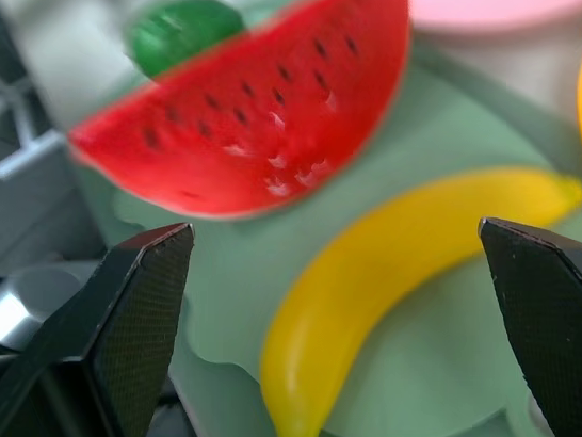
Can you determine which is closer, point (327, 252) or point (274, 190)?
point (327, 252)

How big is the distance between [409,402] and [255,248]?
90 mm

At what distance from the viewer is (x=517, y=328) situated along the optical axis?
0.085 m

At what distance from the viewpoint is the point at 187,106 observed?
16.3 cm

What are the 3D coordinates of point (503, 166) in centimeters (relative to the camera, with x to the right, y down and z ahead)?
(9.1, -2.2, 17.7)

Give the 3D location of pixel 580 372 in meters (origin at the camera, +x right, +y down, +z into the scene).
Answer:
(0.046, 0.025, 0.066)

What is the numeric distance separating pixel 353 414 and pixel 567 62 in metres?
0.183

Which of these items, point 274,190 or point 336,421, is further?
point 274,190

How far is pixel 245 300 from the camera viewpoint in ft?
0.608

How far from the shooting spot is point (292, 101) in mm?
180

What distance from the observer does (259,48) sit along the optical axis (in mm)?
165

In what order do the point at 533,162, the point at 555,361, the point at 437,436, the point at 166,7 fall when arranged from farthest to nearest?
the point at 166,7
the point at 533,162
the point at 437,436
the point at 555,361

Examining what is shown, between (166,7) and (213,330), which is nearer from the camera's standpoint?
(213,330)

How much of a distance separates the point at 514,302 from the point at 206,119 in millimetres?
128

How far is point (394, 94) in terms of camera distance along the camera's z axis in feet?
0.673

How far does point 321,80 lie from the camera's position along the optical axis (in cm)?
18.1

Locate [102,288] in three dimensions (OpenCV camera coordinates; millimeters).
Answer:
(-29, 11, 66)

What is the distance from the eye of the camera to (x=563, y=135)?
0.175 metres

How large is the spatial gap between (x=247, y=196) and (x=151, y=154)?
0.047 meters

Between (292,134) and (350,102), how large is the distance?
0.032m

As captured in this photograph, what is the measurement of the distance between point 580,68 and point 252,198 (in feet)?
0.533

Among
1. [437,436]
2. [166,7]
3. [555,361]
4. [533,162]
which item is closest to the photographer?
[555,361]

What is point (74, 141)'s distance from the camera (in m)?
0.156
